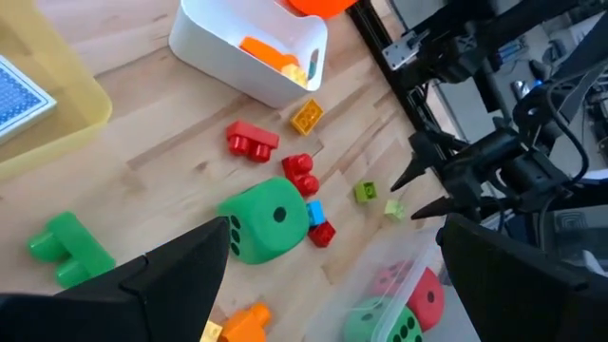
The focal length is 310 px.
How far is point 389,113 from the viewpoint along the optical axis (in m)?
0.659

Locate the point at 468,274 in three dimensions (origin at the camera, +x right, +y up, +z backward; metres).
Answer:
(0.047, -0.029, -0.089)

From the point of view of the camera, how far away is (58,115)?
0.298m

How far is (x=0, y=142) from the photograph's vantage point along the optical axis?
263 mm

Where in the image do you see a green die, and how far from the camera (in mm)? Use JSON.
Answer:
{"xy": [266, 220], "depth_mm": 325}

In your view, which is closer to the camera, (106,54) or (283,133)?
(106,54)

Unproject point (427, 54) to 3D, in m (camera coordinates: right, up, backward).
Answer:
(0.243, 0.239, -0.613)

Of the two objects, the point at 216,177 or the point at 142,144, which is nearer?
the point at 142,144

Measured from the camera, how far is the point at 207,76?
16.18 inches

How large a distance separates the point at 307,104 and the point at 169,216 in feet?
0.863

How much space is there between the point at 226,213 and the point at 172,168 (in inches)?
3.38

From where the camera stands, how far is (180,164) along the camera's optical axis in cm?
36.2

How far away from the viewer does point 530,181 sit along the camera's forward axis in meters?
0.435

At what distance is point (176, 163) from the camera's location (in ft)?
1.178

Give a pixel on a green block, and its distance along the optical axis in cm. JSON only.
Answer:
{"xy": [66, 249], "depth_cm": 26.3}

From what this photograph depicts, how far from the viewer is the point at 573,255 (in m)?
1.844

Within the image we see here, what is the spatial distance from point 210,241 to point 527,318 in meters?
0.081

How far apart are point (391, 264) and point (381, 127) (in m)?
0.269
